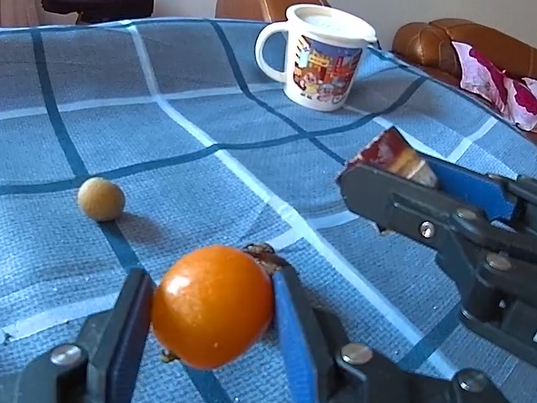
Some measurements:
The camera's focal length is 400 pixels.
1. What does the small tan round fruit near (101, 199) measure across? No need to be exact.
29 millimeters.
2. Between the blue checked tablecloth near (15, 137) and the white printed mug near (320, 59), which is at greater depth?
The white printed mug.
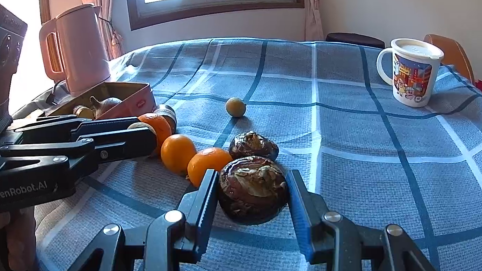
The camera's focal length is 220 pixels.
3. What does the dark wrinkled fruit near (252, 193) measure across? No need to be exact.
35 millimeters.
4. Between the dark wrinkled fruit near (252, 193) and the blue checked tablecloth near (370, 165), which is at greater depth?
The blue checked tablecloth.
